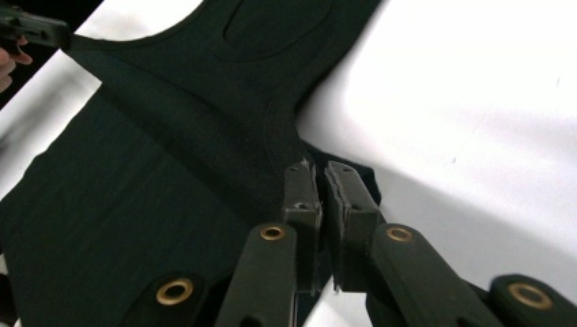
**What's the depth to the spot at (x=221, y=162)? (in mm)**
Approx. 204mm.

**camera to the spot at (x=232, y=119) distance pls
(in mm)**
Approx. 222mm.

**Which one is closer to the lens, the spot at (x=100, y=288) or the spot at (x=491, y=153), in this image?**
The spot at (x=491, y=153).

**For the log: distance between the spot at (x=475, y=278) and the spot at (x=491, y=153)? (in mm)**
Approx. 59mm.

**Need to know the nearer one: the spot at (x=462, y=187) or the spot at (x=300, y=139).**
The spot at (x=462, y=187).

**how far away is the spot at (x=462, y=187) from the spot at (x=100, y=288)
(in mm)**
Approx. 243mm.

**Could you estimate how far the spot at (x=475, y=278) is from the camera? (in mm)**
Approx. 123mm.

